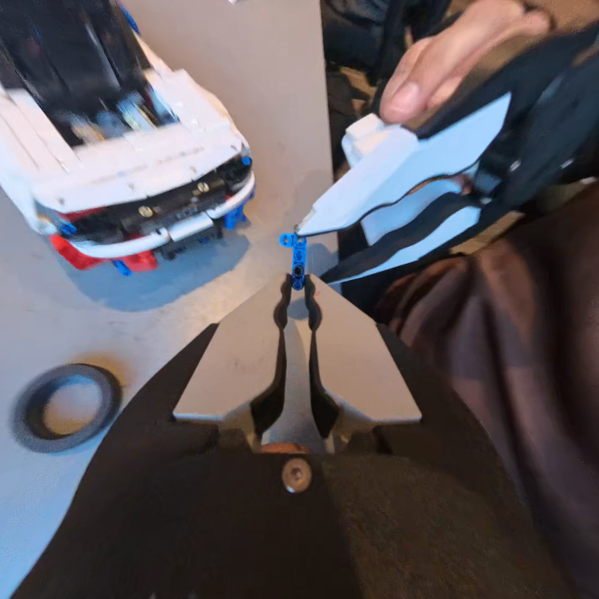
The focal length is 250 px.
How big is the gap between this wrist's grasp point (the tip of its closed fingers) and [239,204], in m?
0.056

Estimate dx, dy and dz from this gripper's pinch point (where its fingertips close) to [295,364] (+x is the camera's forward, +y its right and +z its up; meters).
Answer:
(0.031, -0.002, -0.062)

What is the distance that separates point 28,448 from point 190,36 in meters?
0.383

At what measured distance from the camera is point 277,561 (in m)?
0.040

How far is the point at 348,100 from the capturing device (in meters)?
0.722

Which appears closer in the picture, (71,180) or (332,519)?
(332,519)

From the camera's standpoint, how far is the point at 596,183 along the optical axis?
0.201 m

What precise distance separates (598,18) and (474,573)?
6.83 inches

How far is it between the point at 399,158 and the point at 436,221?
0.186 feet

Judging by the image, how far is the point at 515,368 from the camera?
0.168 meters

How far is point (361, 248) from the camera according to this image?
331 mm

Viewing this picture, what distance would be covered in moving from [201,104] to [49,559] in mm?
196

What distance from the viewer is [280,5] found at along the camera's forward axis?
33.5 centimetres

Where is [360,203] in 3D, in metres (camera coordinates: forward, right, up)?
(0.117, 0.028, 0.045)

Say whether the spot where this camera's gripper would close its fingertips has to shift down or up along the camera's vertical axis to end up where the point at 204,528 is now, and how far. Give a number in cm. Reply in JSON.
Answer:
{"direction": "down", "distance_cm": 5.4}

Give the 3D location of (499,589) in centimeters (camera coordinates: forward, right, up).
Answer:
(3.7, 3.0, -4.3)

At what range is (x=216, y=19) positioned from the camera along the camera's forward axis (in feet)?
0.955

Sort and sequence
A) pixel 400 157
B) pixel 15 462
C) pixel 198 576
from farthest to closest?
pixel 15 462 → pixel 400 157 → pixel 198 576

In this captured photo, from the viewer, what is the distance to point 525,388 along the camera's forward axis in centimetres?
16.0

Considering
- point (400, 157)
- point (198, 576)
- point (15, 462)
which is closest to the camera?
point (198, 576)

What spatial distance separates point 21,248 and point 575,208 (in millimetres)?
397

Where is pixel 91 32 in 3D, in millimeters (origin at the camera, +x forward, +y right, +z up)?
(123, -102, 130)

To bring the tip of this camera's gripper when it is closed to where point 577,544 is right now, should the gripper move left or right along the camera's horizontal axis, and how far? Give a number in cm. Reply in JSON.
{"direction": "right", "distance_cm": 14.1}

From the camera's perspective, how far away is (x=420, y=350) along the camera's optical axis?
216 mm

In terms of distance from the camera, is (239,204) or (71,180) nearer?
(71,180)

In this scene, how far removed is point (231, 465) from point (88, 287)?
0.171 metres

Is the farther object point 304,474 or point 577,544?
point 577,544
